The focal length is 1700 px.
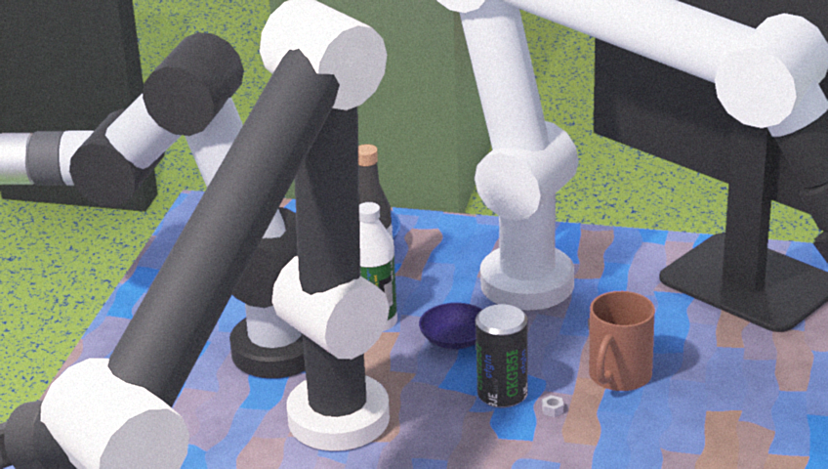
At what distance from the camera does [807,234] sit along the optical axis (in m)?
3.87

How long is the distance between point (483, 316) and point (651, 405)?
0.25m

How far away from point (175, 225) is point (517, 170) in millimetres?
618

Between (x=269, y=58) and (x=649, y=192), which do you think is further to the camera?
(x=649, y=192)

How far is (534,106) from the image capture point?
2.29 m

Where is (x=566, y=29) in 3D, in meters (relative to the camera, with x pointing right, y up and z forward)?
(0.437, 0.584, 4.867)

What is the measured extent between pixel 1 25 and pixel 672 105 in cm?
199.6

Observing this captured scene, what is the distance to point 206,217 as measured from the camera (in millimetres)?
1738

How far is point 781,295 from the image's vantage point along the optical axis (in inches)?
93.99

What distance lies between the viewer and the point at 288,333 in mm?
2276

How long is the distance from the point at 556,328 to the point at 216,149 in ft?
1.80

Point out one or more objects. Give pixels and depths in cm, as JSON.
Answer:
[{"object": "can", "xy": [502, 356], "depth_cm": 215.8}, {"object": "nut", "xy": [553, 405], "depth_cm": 218.2}]

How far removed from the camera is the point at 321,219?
199.8cm

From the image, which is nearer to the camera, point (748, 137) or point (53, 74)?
point (748, 137)

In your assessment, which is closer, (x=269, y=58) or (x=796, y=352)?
(x=269, y=58)

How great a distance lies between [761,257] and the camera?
2.37 metres

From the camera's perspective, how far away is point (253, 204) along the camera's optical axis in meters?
1.76

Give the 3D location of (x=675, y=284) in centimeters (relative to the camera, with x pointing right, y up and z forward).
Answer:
(37.1, -7.1, 242.2)
